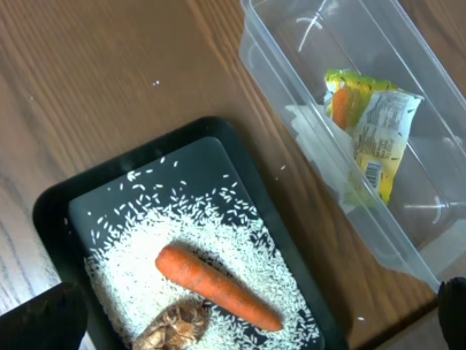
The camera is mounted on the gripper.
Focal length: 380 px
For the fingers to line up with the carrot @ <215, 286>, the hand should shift 4.3 cm to the left.
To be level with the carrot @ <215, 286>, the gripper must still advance 18.5 cm.
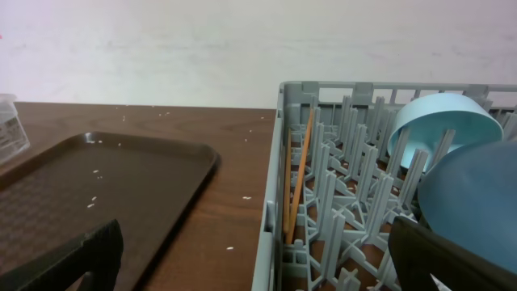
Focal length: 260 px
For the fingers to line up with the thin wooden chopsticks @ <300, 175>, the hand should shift 5.7 cm to the right.
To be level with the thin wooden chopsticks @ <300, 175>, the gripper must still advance 22.3 cm.
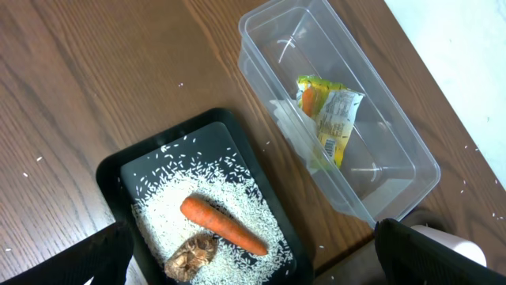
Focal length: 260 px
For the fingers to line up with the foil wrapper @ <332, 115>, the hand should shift 11.7 cm to the right.
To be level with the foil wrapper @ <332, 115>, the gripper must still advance 29.6 cm.
